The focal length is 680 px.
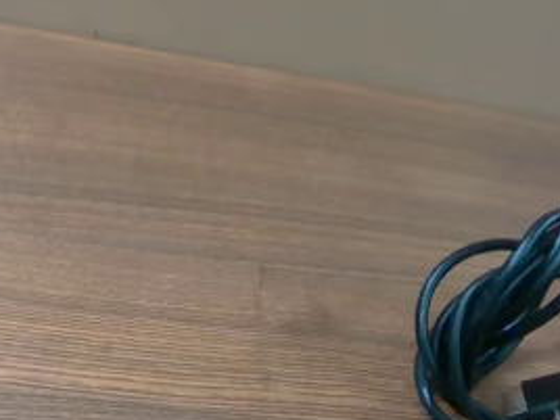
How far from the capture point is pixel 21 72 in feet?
1.64

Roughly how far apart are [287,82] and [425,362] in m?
0.35

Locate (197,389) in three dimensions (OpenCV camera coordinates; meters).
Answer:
(-0.037, 0.080, 0.305)

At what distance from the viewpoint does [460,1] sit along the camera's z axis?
0.60 m

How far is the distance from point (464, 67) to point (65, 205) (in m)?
0.41

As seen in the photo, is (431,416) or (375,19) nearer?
(431,416)

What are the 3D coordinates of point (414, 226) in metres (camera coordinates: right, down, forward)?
(0.089, 0.011, 0.460)

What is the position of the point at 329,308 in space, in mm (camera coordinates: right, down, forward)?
(26, 53, 372)

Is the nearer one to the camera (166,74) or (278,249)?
(278,249)

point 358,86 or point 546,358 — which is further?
point 358,86

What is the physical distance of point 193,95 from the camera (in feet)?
1.77

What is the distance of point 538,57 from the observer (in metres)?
0.64

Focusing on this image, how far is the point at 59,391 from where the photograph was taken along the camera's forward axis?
0.28 m

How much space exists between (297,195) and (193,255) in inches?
4.10

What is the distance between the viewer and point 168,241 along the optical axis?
382 millimetres

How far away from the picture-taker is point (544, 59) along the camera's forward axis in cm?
64.5

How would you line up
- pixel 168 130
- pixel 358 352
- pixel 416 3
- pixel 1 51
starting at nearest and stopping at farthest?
pixel 358 352 < pixel 168 130 < pixel 1 51 < pixel 416 3

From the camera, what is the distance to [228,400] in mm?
305

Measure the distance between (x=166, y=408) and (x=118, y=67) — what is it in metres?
0.33

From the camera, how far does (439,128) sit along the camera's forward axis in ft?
1.97

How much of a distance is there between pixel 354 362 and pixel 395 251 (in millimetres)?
107

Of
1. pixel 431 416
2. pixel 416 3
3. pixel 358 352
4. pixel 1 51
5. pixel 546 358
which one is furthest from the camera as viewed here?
pixel 416 3

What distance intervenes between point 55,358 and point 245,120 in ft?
0.90
